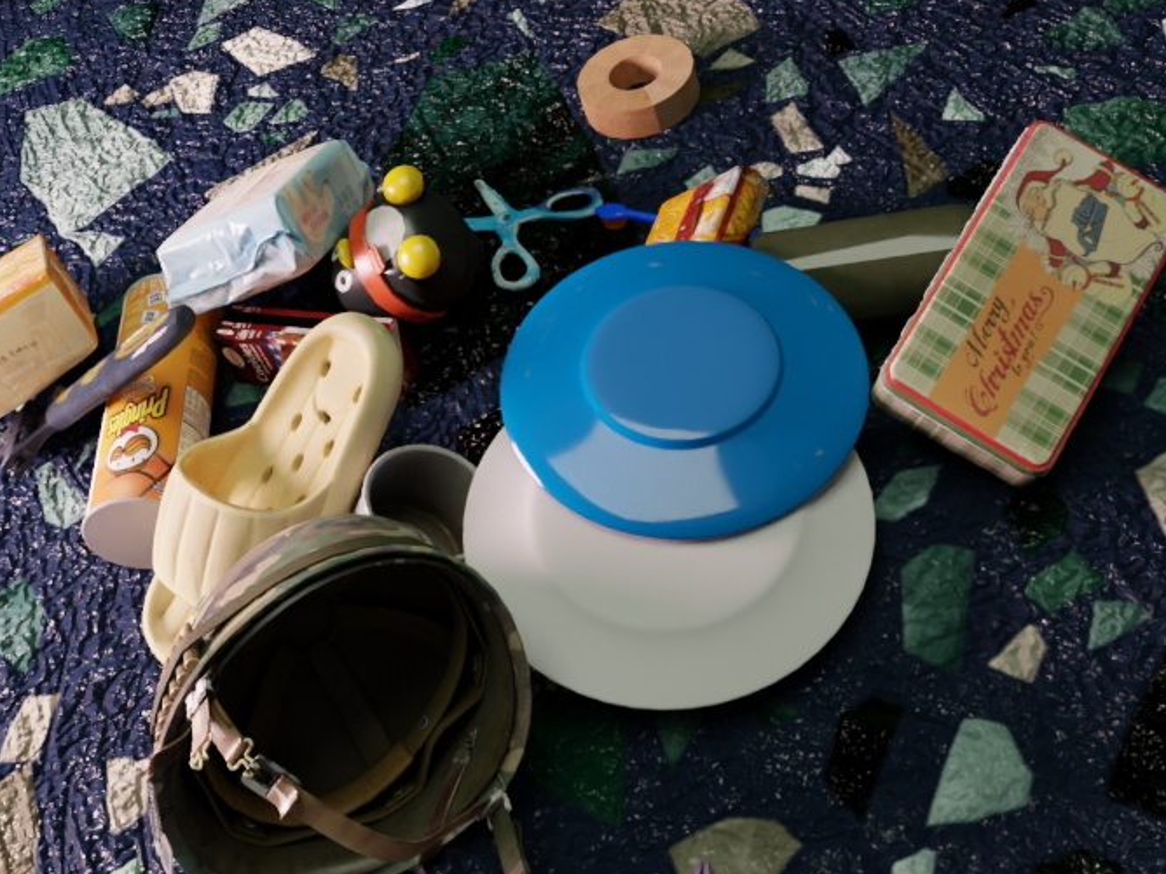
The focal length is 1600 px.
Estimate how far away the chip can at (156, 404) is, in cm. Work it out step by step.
Edges: (164, 282), (108, 562)
Actual size parallel to the image plane ≈ 20.2 cm
Apparent size = √((164 − 108)² + (562 − 282)²) = 286 px
Depth = focal length × actual size ÷ apparent size = 1600 × 20.2 ÷ 286 = 113.0 cm
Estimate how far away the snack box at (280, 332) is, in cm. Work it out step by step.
Edges: (215, 343), (415, 353)
Actual size parallel to the image plane ≈ 14.4 cm
Apparent size = √((415 − 215)² + (353 − 343)²) = 200 px
Depth = focal length × actual size ÷ apparent size = 1600 × 14.4 ÷ 200 = 115.2 cm
